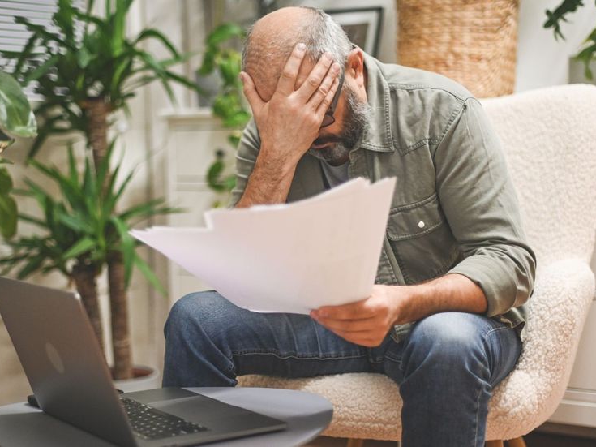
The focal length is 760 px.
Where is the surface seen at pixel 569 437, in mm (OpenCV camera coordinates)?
(713, 562, 2012)

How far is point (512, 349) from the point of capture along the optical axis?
1154 mm

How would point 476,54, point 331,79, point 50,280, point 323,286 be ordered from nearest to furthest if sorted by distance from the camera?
point 323,286
point 331,79
point 476,54
point 50,280

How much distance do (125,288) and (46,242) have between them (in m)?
0.30

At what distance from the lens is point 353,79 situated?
4.14 ft

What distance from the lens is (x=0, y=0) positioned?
219 cm

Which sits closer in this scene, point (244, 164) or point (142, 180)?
point (244, 164)

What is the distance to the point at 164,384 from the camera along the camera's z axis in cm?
117

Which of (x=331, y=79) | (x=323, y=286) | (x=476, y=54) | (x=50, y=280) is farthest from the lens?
(x=50, y=280)

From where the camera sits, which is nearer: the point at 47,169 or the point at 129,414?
the point at 129,414

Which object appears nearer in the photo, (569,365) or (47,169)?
(569,365)

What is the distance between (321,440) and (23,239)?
965 mm

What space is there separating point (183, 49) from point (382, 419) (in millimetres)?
1839

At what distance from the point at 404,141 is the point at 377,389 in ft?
1.34

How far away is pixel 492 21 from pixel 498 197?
838mm

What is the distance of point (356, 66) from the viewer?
1.27m

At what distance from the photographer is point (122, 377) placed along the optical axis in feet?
7.24

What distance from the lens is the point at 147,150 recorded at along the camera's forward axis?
2.62 meters

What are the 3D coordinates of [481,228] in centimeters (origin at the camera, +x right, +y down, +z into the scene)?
(28, 1, 118)

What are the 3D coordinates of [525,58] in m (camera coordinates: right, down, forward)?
(0.64, -0.47, 2.17)

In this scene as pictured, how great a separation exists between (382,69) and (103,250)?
106cm

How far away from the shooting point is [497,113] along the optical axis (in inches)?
62.5

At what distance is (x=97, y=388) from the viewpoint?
0.80 m
